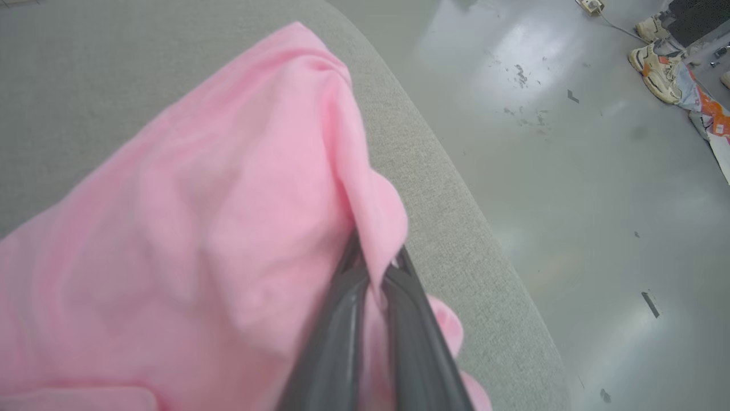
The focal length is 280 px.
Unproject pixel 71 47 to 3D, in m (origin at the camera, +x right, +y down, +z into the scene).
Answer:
(-0.208, -0.112, 0.186)

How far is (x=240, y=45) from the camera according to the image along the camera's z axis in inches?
9.05

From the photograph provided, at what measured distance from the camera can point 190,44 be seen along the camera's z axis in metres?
0.215

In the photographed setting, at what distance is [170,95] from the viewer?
0.622 feet

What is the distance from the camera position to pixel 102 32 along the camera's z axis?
199 mm

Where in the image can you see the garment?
(199,240)

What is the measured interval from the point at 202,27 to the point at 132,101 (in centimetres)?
9.5

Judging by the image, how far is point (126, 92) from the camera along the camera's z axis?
0.181m

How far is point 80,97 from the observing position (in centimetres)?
17.0

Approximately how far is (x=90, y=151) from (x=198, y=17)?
14.9cm

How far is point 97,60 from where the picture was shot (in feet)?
0.611

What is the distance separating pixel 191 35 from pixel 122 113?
92mm

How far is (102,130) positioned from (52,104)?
0.038 m

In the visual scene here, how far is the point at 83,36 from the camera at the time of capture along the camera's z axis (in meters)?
0.193

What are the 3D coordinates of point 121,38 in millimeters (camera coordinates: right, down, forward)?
(-182, -125, 201)
